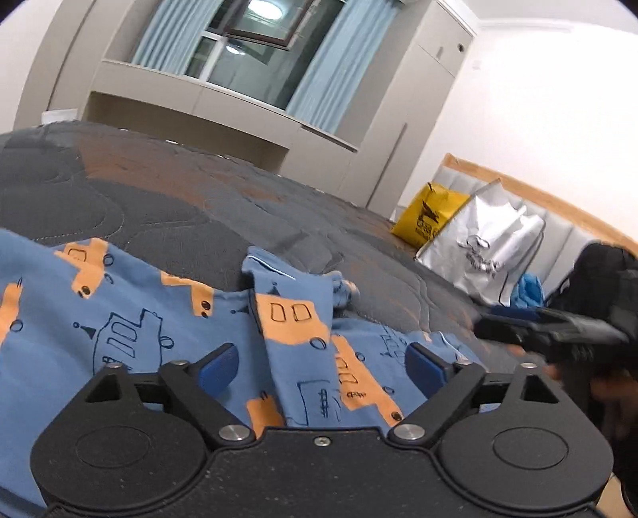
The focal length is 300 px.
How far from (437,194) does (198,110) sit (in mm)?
1418

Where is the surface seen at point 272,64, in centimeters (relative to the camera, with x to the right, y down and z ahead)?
(-49.2, -192.7, 220.4)

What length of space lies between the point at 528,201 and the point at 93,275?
5.544 ft

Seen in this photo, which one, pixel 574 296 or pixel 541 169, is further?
pixel 541 169

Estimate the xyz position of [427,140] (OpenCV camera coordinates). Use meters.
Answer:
(0.844, -1.116, 2.203)

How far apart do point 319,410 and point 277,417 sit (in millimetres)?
24

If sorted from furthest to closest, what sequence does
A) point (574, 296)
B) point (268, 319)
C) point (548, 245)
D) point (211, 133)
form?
1. point (211, 133)
2. point (548, 245)
3. point (574, 296)
4. point (268, 319)

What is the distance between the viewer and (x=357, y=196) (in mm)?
2194

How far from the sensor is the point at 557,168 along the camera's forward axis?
125.4 centimetres

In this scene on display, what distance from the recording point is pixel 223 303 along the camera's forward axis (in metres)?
0.223

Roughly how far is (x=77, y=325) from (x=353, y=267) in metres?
0.439

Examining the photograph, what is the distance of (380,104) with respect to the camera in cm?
189.6

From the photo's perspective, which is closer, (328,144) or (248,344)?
(248,344)

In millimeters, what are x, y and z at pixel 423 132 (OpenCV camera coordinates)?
(802, -1166, 2156)

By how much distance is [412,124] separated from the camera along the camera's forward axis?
6.826 ft

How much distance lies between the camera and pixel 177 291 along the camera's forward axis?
0.207 m

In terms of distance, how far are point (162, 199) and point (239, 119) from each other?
1.455 m

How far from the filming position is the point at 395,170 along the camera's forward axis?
7.292 feet

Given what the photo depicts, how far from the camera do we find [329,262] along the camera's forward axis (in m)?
0.479

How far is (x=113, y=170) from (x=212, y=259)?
0.353 m

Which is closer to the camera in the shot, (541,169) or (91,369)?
(91,369)

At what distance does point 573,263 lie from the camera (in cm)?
99.3

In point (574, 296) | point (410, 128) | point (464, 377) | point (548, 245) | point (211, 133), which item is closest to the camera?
point (464, 377)
